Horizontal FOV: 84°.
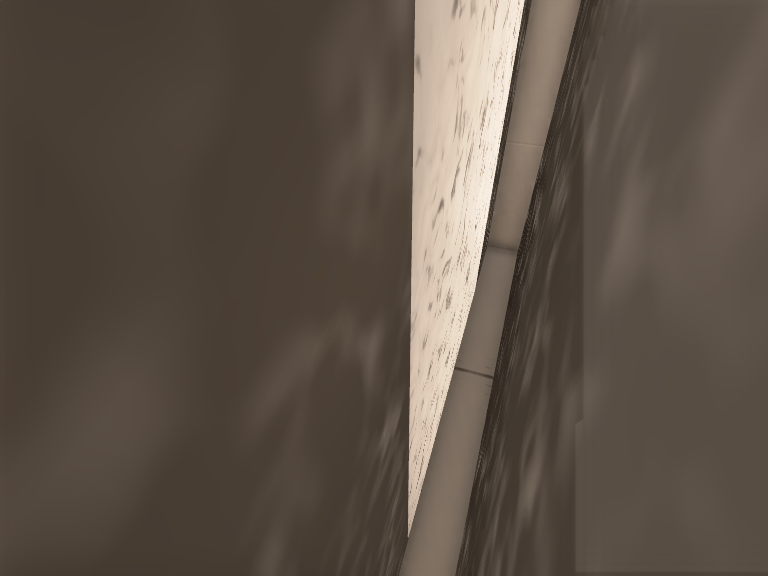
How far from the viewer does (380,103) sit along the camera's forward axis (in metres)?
0.138

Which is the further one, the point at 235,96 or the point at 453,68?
the point at 453,68

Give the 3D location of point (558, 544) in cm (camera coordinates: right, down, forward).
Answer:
(5.0, 7.3, 12.2)

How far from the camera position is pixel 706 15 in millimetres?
97

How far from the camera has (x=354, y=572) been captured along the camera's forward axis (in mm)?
277

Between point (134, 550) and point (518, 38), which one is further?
point (518, 38)

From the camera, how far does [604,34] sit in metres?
0.284

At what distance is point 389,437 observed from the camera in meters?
0.295

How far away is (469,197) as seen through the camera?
45.9 cm

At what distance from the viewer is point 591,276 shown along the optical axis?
157 mm

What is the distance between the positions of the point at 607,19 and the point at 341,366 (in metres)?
0.295

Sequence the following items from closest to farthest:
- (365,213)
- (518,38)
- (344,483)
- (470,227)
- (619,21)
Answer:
(365,213), (344,483), (619,21), (470,227), (518,38)

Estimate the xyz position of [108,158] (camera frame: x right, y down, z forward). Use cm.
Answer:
(-3.4, -1.6, 5.2)

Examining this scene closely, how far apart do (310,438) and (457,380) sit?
760 mm

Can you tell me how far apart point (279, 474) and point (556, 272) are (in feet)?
0.655

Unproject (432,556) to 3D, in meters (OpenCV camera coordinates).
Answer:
(0.075, 0.413, 0.659)

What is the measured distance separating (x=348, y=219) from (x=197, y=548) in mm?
92

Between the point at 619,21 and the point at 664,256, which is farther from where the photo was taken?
the point at 619,21

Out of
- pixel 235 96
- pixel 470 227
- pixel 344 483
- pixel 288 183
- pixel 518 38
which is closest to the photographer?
pixel 235 96

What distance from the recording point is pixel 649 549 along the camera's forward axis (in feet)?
0.225

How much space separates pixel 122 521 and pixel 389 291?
148 mm

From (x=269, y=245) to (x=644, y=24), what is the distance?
16.9 cm

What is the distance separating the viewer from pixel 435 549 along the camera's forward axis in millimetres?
666
